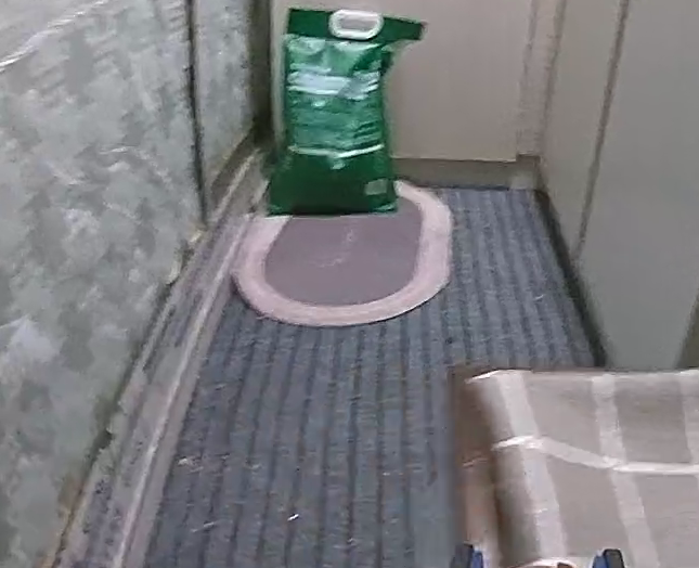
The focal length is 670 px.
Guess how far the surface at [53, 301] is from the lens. approximately 58.8 centimeters
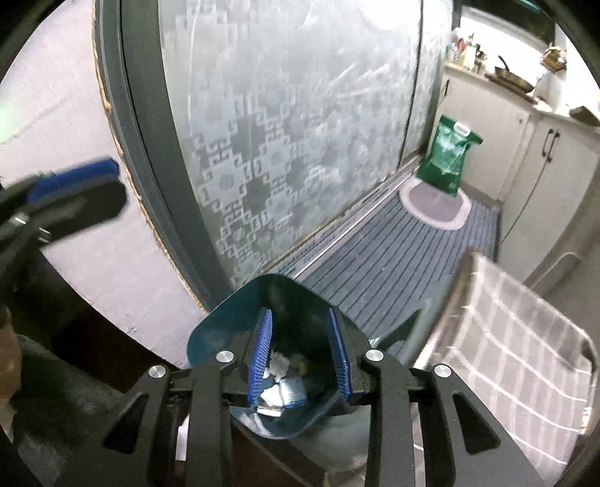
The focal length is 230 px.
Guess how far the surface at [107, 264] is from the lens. approximately 21.2 centimeters
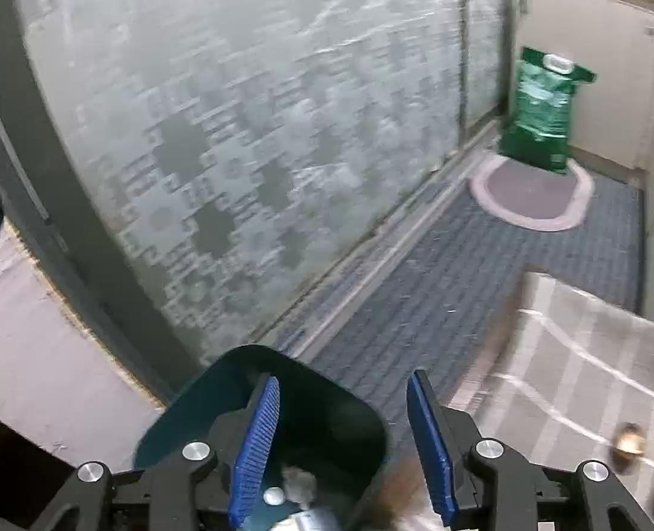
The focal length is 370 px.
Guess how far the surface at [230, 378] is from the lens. approximately 41.7 centimeters
